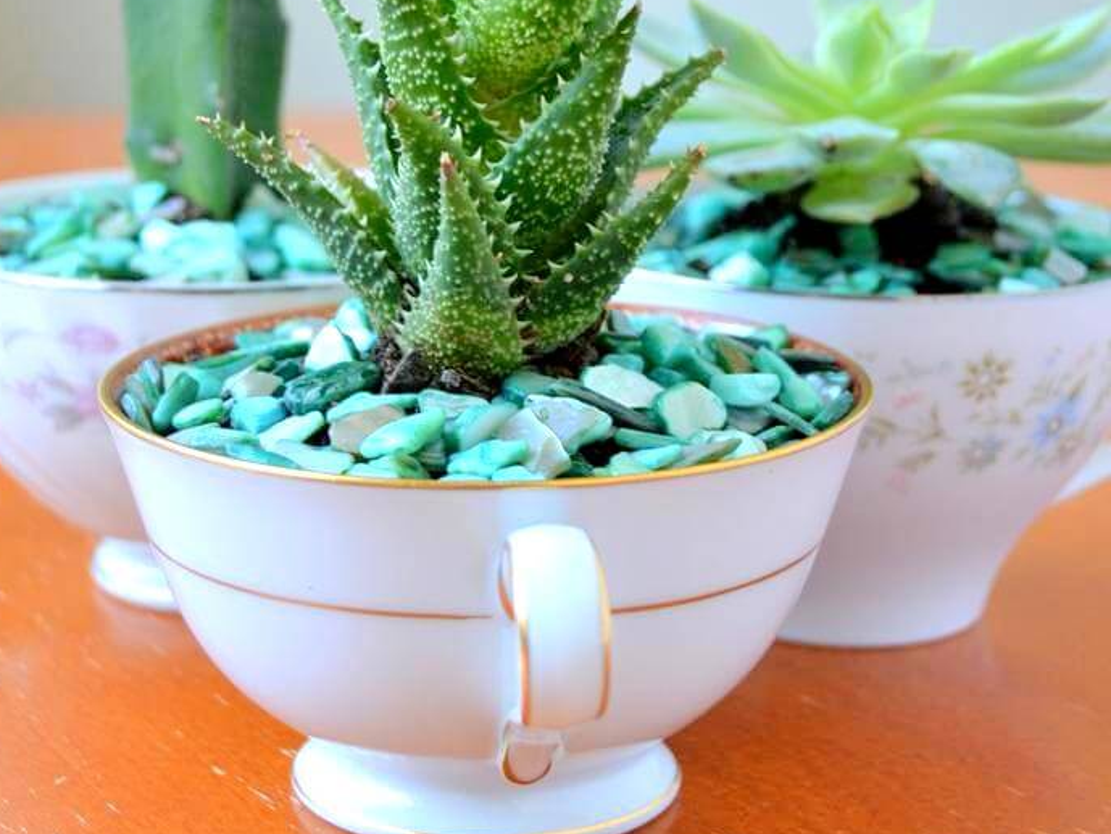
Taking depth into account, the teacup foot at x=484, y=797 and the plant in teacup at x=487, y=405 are 2 in apart.
